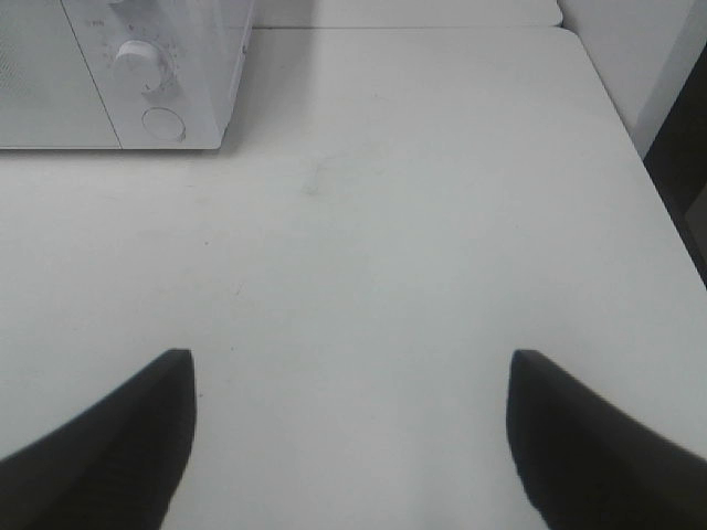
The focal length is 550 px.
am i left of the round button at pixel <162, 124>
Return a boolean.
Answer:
false
